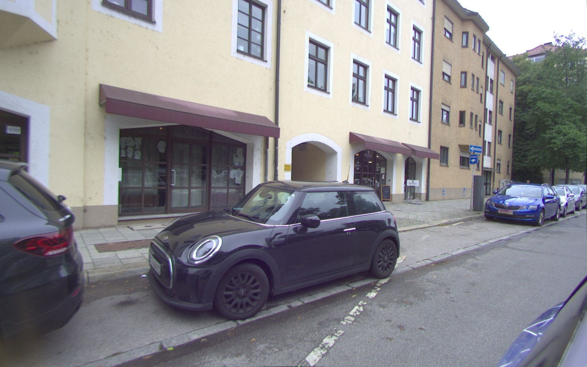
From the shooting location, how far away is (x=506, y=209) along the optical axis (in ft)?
36.3

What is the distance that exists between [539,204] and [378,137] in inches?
258

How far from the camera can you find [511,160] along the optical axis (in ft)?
106

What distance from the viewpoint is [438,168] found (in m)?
19.7

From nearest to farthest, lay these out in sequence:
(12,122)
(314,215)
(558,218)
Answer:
(314,215), (12,122), (558,218)

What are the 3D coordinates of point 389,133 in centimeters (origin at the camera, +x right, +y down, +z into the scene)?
(515, -228, 1561)

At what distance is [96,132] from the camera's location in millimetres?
7084

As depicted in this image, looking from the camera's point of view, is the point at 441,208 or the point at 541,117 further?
the point at 541,117

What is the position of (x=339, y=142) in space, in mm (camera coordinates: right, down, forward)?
(2142, -1561, 12985)

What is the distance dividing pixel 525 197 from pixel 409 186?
692 cm

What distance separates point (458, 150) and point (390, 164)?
8.88 m

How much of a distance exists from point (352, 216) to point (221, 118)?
17.2 ft

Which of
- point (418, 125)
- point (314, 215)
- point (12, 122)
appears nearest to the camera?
point (314, 215)

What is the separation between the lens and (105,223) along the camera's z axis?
23.7 feet

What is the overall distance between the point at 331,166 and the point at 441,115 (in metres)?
11.0

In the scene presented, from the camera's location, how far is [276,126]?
9.60 m

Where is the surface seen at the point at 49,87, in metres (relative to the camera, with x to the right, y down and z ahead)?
(-5.07, -1.88, 6.41)

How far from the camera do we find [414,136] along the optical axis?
17.4 metres

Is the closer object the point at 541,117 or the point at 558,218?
the point at 558,218

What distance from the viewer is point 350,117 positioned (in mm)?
13432

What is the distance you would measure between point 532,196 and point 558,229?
1530 millimetres

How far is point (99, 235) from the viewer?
6223 mm

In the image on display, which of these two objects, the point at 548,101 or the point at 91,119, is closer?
the point at 91,119
